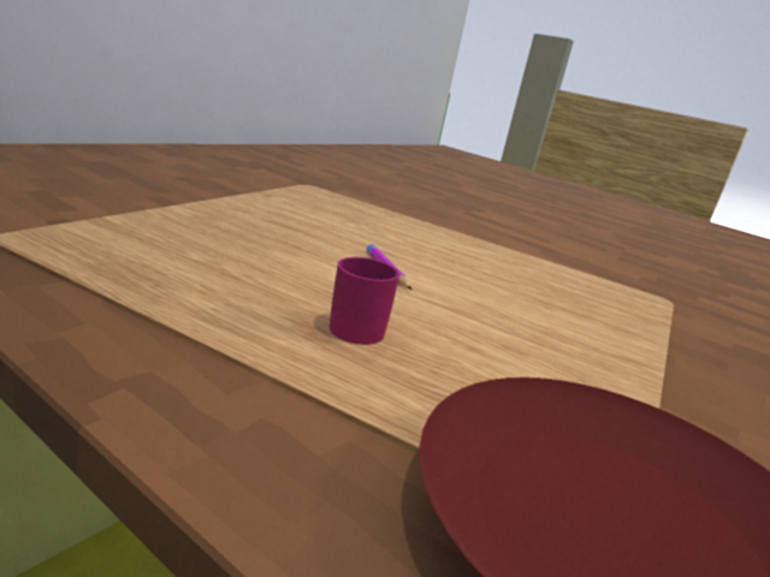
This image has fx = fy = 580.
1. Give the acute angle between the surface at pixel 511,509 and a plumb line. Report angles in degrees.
approximately 90 deg
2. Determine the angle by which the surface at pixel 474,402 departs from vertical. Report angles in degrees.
approximately 55 deg
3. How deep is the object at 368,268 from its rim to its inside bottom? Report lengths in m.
approximately 0.039 m
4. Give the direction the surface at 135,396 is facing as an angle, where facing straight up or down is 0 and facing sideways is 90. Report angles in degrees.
approximately 0 deg
